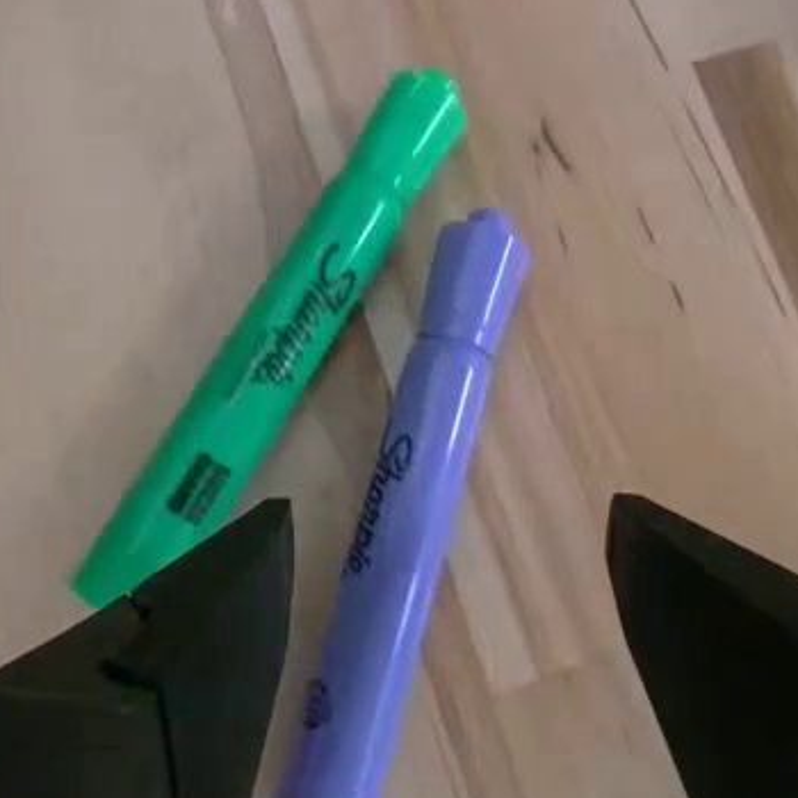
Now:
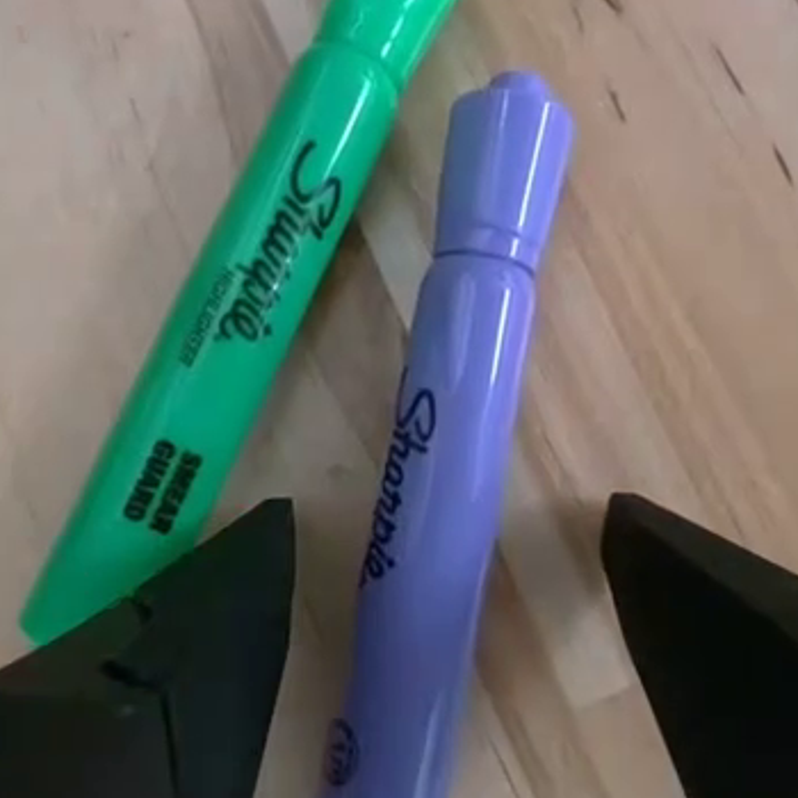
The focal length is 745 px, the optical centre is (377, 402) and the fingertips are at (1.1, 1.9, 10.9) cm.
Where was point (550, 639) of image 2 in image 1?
[479, 636]
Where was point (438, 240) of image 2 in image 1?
[423, 327]
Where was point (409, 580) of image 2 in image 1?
[380, 576]
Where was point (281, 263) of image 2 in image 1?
[305, 329]
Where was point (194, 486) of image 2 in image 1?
[223, 491]
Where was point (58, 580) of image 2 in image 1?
[106, 554]
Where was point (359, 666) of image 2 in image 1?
[339, 635]
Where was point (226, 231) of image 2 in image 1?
[265, 302]
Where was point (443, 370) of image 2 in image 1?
[418, 422]
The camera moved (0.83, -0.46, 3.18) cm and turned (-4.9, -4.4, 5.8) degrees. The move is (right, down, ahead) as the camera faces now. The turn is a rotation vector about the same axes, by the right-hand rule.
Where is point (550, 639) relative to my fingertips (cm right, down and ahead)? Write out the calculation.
In image 1: (479, 636)
Lens distortion: small
Without the rotation = (479, 636) rotated by (4.9, 4.4, -5.8) degrees = (555, 556)
Shift in y = 556 − 639 = -83 px
Pixels from centre = 556 − 402 = 154 px
Depth = (focal length × move down − pixels from centre × move ahead) ÷ shift = (745 × (-0.46) − 154 × 3.18) ÷ (-83) = (-342.7 − 489.72) ÷ (-83) = -832.42 ÷ (-83) = 10.0 cm
Right of the camera = (x − centre x) × depth ÷ focal length = (550 − 377) × 10.0 ÷ 745 = 2.3 cm
Down from the camera = (y − centre y) × depth ÷ focal length = (639 − 402) × 10.0 ÷ 745 = 3.2 cm
From the fingertips = (right, down, depth) − fingertips = (2.3, 3.2, 10.0) − (1.1, 1.9, 10.9) = (1.2, 1.3, -0.9) cm
Between the fingers? yes
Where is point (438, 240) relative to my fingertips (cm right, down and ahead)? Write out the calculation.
In image 1: (423, 327)
Lens distortion: small
Without the rotation = (423, 327) rotated by (4.9, 4.4, -5.8) degrees = (470, 254)
Shift in x = 470 − 438 = 32 px
Pixels from centre = 470 − 377 = 93 px
Depth = (focal length × move right − pixels from centre × move ahead) ÷ shift = (745 × 0.83 − 93 × 3.18) ÷ 32 = (618.35 − 295.74) ÷ 32 = 322.61 ÷ 32 = 10.1 cm
Right of the camera = (x − centre x) × depth ÷ focal length = (438 − 377) × 10.1 ÷ 745 = 0.8 cm
Down from the camera = (y − centre y) × depth ÷ focal length = (240 − 402) × 10.1 ÷ 745 = -2.2 cm
From the fingertips = (right, down, depth) − fingertips = (0.8, -2.2, 10.1) − (1.1, 1.9, 10.9) = (-0.3, -4.1, -0.8) cm
Between the fingers? no
